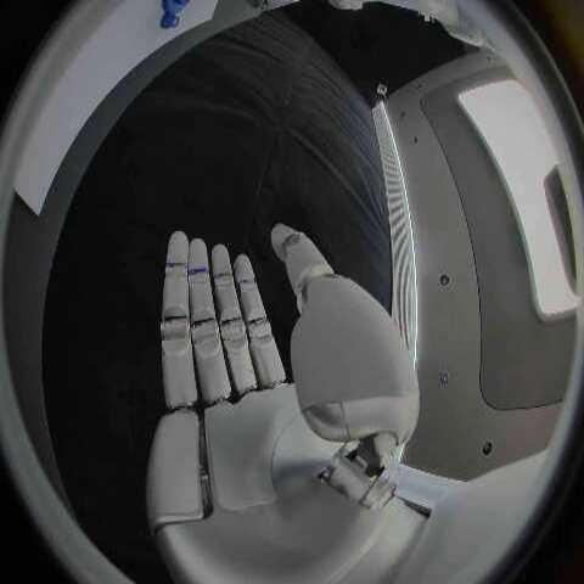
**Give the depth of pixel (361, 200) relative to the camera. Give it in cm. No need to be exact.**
125 cm

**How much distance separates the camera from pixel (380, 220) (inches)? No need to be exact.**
57 in

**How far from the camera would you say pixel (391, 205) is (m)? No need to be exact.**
1.62 m

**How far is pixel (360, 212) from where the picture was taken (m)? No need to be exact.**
1.21 m

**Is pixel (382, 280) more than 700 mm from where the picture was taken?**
yes

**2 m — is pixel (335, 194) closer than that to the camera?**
yes

